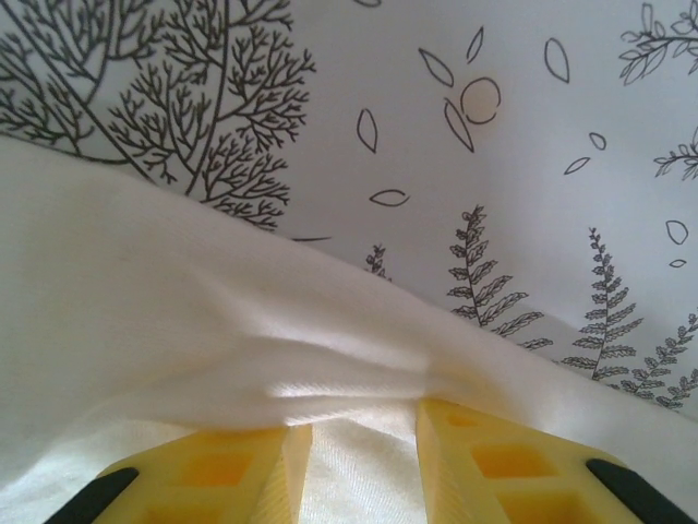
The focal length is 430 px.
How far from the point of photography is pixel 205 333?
0.073m

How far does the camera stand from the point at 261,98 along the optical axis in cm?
6.3

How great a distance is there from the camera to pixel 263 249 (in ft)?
0.234

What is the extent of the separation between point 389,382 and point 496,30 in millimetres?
65

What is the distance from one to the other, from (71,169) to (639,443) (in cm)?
15.2

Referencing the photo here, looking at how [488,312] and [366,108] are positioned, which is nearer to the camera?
[366,108]

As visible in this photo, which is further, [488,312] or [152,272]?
[488,312]

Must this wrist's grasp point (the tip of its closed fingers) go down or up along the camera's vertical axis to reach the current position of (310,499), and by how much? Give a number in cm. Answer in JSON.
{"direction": "down", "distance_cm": 2.1}

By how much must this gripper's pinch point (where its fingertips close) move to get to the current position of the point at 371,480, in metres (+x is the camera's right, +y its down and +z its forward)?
(0.003, 0.016, 0.004)

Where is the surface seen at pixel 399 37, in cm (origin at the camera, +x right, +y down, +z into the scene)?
(0.7, -3.4, 6.3)

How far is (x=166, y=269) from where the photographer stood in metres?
0.067

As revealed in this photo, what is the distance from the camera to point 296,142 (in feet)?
0.219

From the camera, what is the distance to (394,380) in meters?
0.084

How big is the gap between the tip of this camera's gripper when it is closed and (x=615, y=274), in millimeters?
66

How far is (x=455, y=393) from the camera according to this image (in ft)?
0.294

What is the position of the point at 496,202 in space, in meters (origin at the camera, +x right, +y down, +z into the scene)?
(0.027, -0.011, 0.080)

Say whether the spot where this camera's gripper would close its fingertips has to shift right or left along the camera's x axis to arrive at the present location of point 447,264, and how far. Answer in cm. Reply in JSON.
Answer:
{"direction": "right", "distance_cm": 1.7}

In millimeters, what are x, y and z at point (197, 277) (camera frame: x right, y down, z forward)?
(-25, 2, 69)

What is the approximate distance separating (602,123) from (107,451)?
0.356 ft

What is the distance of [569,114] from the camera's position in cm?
7.4

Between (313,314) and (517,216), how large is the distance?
0.142 ft

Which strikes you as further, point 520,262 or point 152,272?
point 520,262

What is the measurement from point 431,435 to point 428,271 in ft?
0.099

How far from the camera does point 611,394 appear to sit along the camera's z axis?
0.113 metres

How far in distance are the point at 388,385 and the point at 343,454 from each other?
2.2 centimetres
